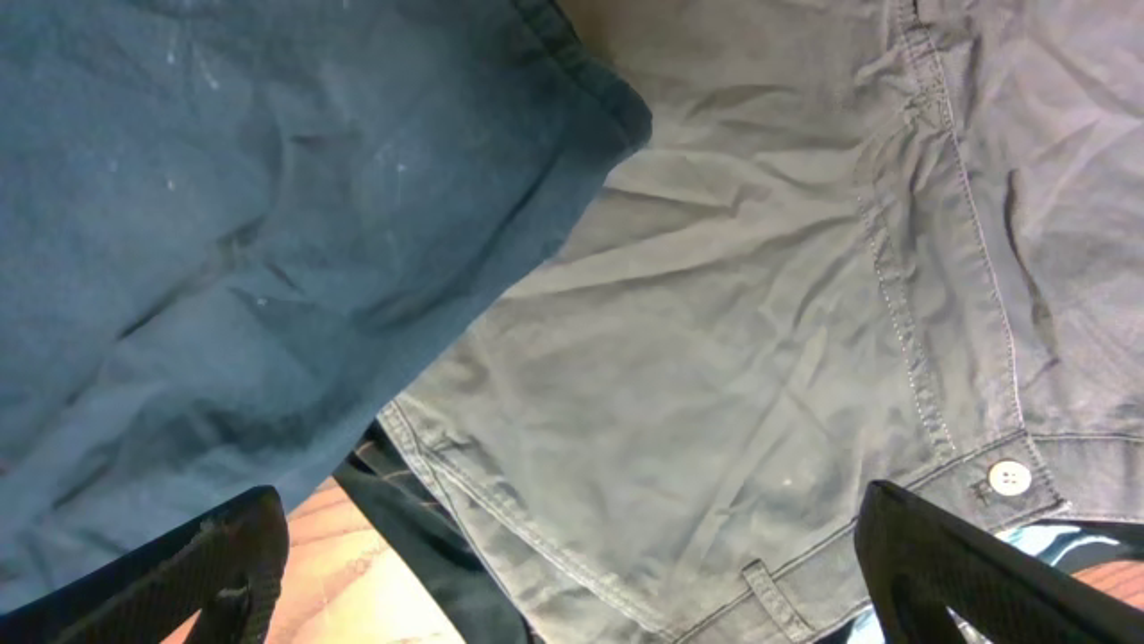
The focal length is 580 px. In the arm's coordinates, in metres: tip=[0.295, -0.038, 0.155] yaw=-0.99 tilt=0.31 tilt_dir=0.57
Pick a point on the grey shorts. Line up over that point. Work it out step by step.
Grey shorts: pixel (751, 360)
Spot straight below the gripper: (567, 353)
Error right in the picture: about 0.082 m
Error up in the picture: about -0.002 m
Picture right, in the arm's axes = (cos(yaw), sin(yaw)) = (cos(-0.99), sin(-0.99)) = (0.549, -0.836)
Picture up, in the arm's axes = (-sin(yaw), cos(yaw)) = (0.836, 0.549)
Move = error right * picture right + error up * picture up = 0.082 * (0.549, -0.836) + (-0.002) * (0.836, 0.549) = (0.043, -0.070) m
Goal = tip + move = (0.295, -0.038) + (0.043, -0.070) = (0.338, -0.108) m
Length of the move = sqrt(0.043^2 + (-0.070)^2) = 0.082 m
Already lined up (within 0.02 m)? 0.082 >= 0.02, so no
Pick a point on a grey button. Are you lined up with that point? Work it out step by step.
Grey button: pixel (1010, 478)
Spot straight below the gripper: (567, 353)
Error right in the picture: about 0.201 m
Error up in the picture: about -0.056 m
Picture right, in the arm's axes = (cos(yaw), sin(yaw)) = (cos(-0.99), sin(-0.99)) = (0.549, -0.836)
Picture up, in the arm's axes = (-sin(yaw), cos(yaw)) = (0.836, 0.549)
Move = error right * picture right + error up * picture up = 0.201 * (0.549, -0.836) + (-0.056) * (0.836, 0.549) = (0.064, -0.199) m
Goal = tip + move = (0.295, -0.038) + (0.064, -0.199) = (0.359, -0.237) m
Length of the move = sqrt(0.064^2 + (-0.199)^2) = 0.209 m
Lined up (within 0.02 m)? 0.209 >= 0.02, so no
